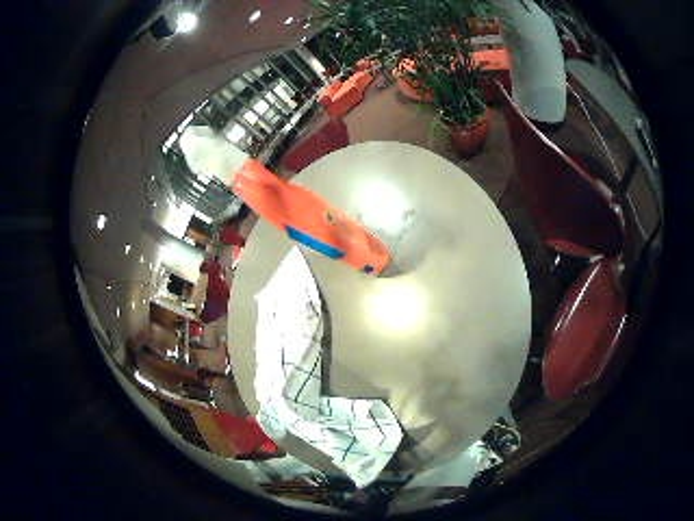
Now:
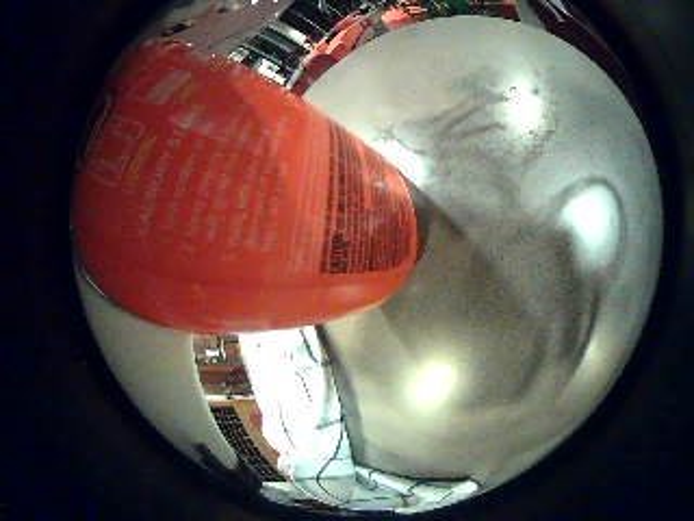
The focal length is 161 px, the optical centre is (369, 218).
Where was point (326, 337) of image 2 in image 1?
[322, 298]
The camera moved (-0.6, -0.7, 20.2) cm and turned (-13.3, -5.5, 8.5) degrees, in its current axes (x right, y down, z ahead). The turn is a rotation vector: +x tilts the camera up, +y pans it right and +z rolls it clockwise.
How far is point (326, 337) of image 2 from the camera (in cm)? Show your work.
In image 1: (322, 298)
Lens distortion: too large to triangulate
Depth by eye ~ 11.4 cm
